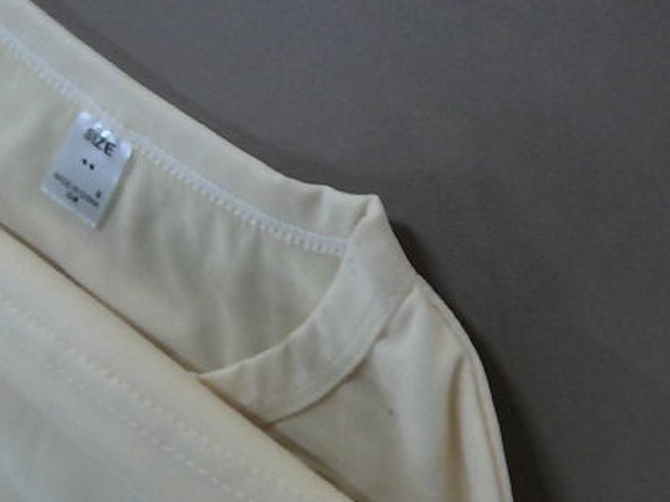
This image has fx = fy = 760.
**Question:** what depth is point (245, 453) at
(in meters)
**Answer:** 0.178 m.

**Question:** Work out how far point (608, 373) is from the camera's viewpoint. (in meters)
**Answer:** 0.171 m.

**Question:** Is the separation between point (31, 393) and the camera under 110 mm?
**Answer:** Nope.

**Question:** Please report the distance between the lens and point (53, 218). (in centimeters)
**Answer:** 22.2 cm.

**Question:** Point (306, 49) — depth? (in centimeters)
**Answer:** 19.4 cm.

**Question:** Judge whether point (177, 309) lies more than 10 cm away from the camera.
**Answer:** Yep.

